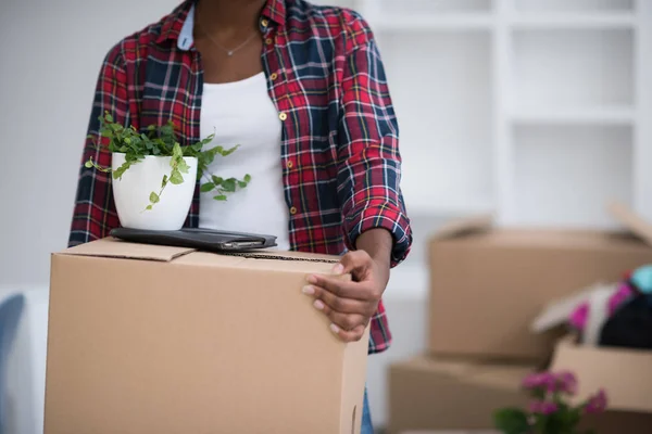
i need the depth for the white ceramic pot ~1.94 m
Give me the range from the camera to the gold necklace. ~2.16 m
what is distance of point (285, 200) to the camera ~2.11 m
